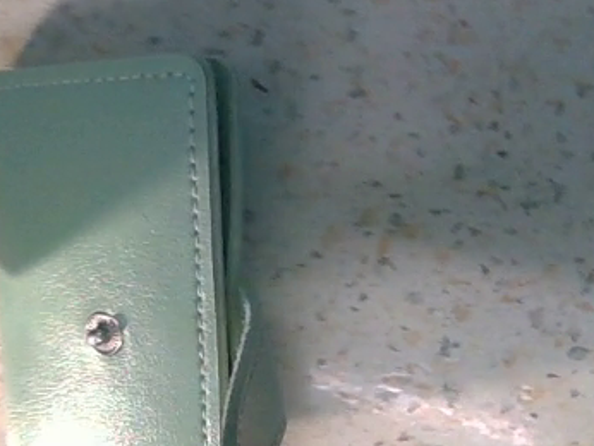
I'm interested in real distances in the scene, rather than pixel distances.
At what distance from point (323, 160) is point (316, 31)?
0.087 ft

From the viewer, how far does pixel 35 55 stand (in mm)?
156

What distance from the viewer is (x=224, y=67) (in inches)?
5.67

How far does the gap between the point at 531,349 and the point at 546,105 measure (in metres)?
0.05

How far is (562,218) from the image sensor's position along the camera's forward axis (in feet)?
0.45

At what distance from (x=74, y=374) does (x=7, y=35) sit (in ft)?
0.28

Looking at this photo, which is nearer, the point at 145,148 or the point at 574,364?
the point at 145,148

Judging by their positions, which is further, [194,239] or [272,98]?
[272,98]

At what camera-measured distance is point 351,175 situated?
0.477 ft

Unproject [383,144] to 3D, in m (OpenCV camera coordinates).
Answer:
(0.018, -0.016, 0.143)

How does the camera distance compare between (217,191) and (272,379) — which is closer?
(217,191)

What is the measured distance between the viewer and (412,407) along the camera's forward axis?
0.15 metres

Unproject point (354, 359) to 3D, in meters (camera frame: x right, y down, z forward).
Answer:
(0.013, 0.031, 0.153)

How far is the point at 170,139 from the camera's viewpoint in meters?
0.12

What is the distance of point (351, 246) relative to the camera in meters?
0.15

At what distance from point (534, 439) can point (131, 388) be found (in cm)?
8.7

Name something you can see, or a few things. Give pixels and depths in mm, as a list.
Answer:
- outer panel (96,313): 127 mm

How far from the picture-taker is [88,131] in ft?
0.40
